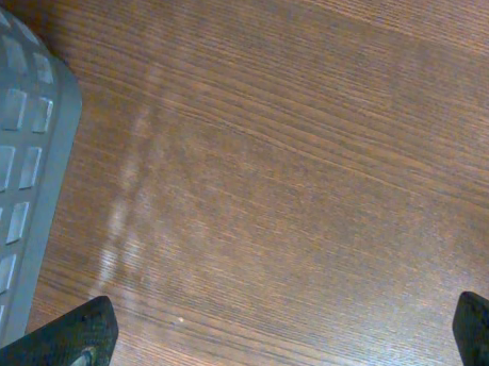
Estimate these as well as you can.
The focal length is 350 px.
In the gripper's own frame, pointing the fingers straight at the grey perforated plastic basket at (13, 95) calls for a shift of 14.7 centimetres left and 3.8 centimetres up.
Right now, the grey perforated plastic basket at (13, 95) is 19.1 centimetres from the gripper tips.
